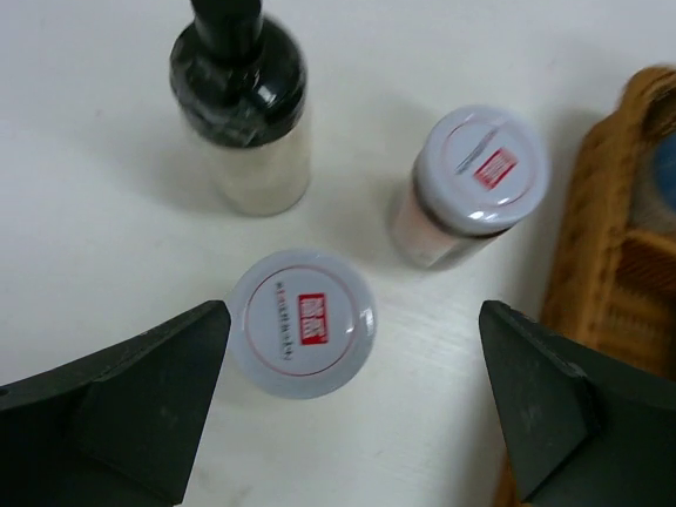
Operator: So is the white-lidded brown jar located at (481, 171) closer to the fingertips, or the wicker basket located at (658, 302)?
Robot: the white-lidded brown jar
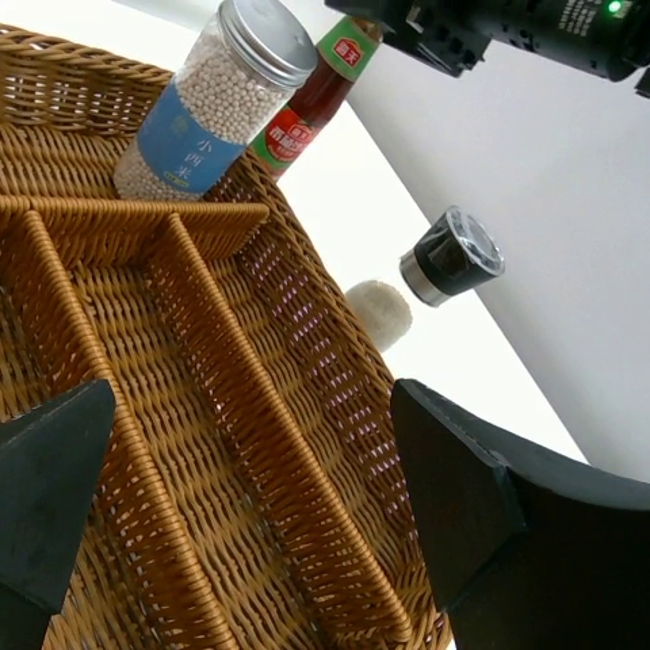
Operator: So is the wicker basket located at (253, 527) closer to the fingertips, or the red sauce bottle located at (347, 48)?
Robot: the wicker basket
